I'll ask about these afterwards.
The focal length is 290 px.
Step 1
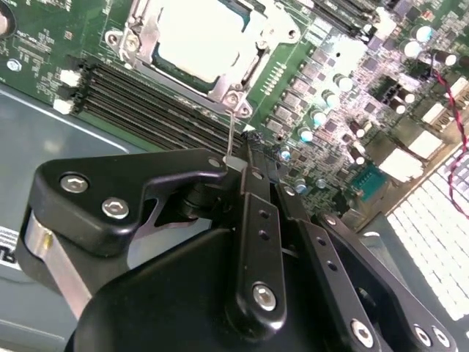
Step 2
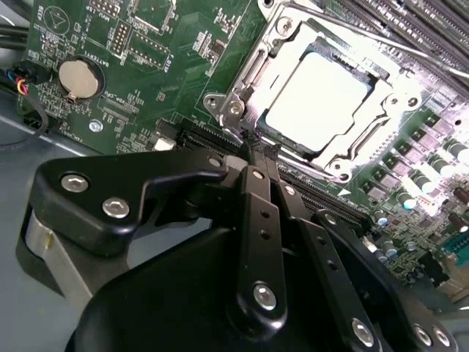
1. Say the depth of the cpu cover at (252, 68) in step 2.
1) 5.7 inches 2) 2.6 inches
1
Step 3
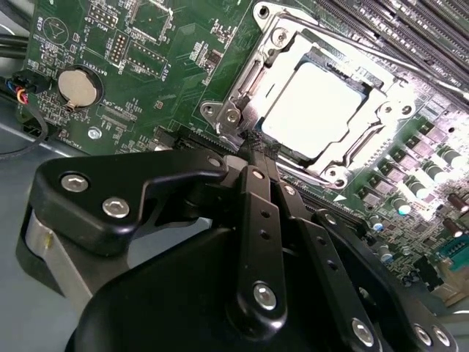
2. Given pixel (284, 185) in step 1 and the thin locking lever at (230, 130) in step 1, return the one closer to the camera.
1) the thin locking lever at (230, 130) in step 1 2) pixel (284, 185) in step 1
2
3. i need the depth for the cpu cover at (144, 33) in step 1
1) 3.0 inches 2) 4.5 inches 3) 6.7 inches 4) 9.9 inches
3
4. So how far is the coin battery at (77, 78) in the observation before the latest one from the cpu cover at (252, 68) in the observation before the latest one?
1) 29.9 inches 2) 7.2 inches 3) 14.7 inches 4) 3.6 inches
4
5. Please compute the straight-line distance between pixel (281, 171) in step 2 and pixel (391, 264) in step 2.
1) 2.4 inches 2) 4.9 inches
2
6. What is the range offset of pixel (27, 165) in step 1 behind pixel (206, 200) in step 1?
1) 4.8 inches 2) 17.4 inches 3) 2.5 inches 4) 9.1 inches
3
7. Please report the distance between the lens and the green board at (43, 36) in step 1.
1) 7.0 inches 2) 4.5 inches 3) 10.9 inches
1
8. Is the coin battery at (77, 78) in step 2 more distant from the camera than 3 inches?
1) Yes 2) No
1
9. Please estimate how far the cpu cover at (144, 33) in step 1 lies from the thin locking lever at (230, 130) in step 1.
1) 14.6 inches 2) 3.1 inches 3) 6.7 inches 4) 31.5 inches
2
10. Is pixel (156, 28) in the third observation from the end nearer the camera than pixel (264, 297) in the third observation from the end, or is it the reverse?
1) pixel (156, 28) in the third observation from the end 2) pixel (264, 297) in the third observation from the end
2
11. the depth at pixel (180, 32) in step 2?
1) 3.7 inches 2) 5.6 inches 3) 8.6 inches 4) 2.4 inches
2
